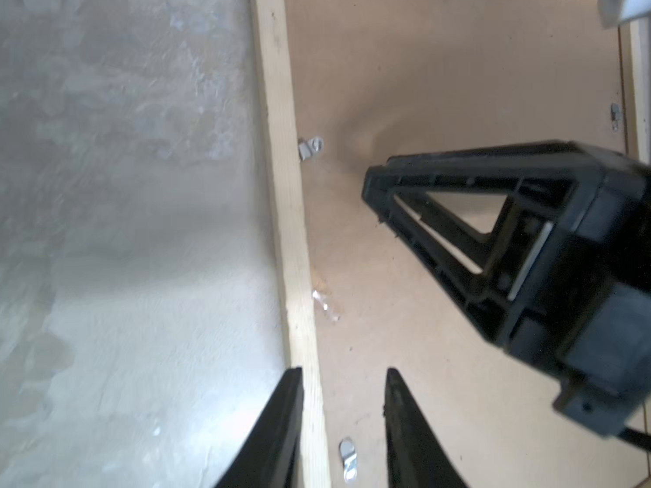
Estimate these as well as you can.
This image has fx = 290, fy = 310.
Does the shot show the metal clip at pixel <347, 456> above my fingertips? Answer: no
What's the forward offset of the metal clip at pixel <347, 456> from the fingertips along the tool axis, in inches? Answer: 1.4
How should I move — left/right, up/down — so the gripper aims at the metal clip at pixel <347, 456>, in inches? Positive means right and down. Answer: +0.2, +4.4
